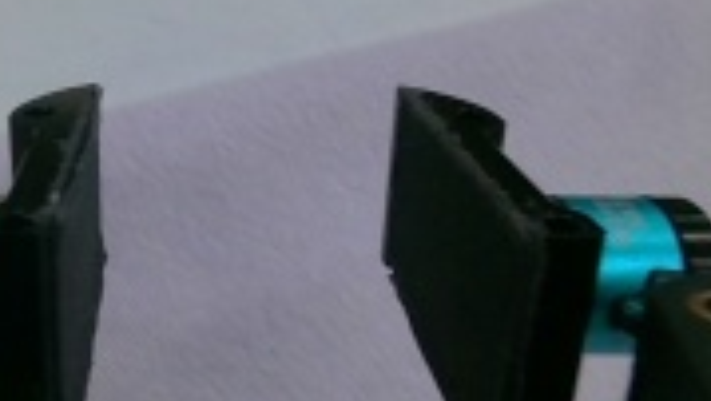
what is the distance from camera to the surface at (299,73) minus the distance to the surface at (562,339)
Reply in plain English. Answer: Just about 13.1 centimetres.
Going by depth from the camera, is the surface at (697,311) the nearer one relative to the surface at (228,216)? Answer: yep
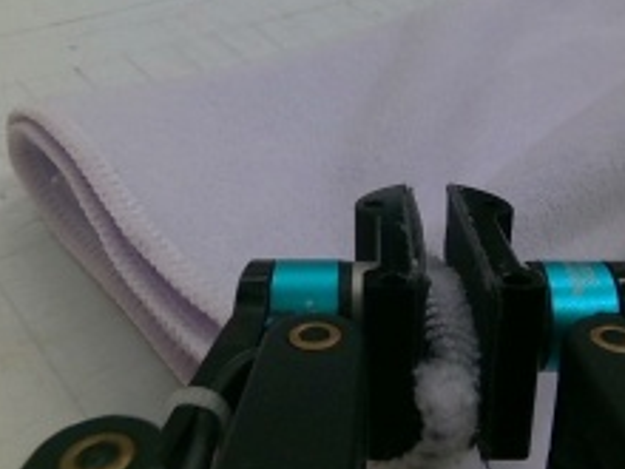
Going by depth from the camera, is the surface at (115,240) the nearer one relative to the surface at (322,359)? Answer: nope
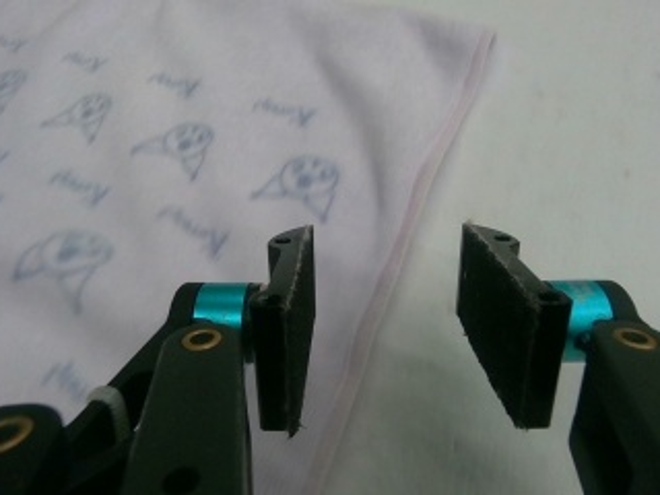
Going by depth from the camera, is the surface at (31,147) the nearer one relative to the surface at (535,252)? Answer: nope
